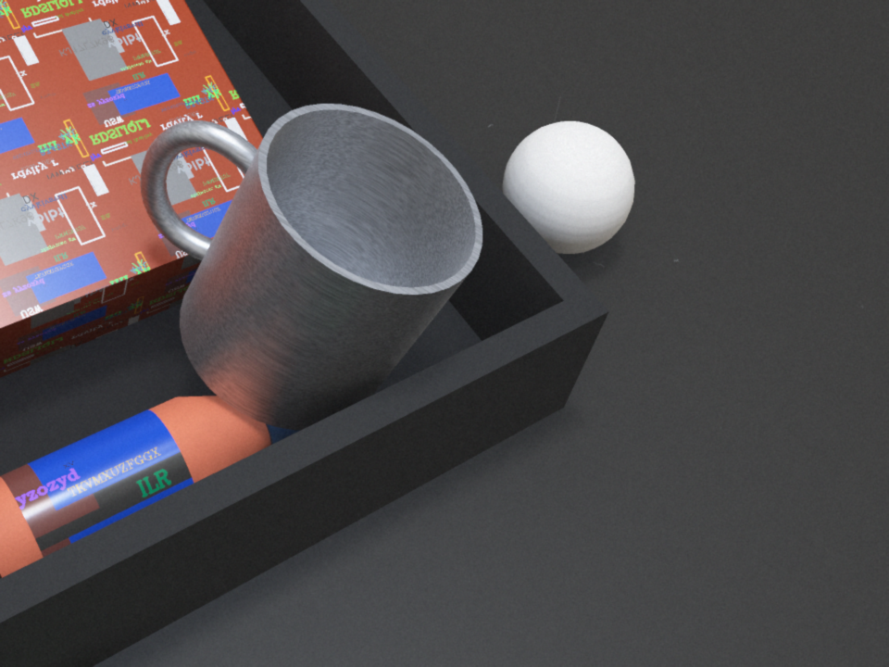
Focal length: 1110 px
Question: Please report the distance between the lens and the mug @ <289, 298>.
Answer: It's roughly 39.0 cm from the lens.

Question: Given the ball @ <570, 185> and pixel <328, 419>, return the one farther from the camera.
Answer: The ball @ <570, 185>, by depth.

Question: What's the z-distance of the bottle @ <120, 473> from the camera?
Answer: It's roughly 41.4 cm from the lens.

Question: Is pixel <204, 101> less than 90 cm from the camera?
Answer: yes

Question: farther from camera: pixel <482, 212> or pixel <129, 551>?
Answer: The farther one is pixel <482, 212>.

